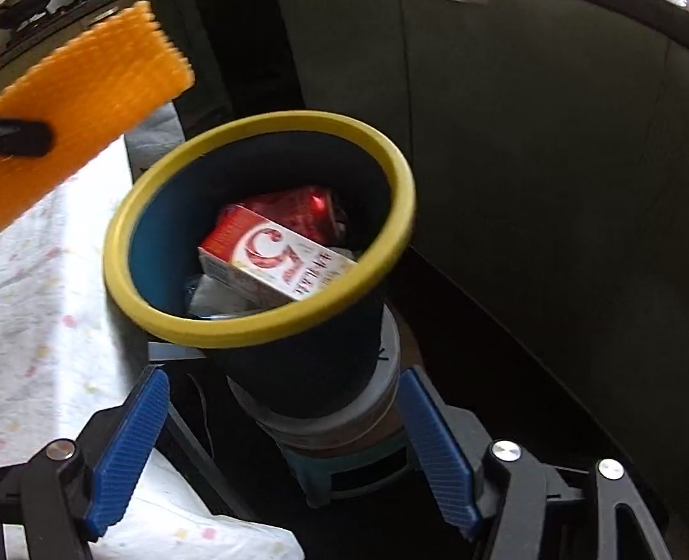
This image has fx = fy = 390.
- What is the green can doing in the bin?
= The can is red, not green.
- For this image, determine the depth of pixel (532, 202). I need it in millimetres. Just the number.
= 561
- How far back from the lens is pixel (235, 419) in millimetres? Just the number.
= 814
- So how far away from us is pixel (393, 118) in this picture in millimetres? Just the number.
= 728
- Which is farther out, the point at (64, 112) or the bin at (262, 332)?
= bin
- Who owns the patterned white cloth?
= Can't tell from the photo.
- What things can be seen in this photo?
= A bin holding a small carton and a can, a patterned white cloth, an orange textured item, stacked containers under the bin, and gripper fingers.
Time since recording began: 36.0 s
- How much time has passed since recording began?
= 36.0 seconds have passed since recording began.
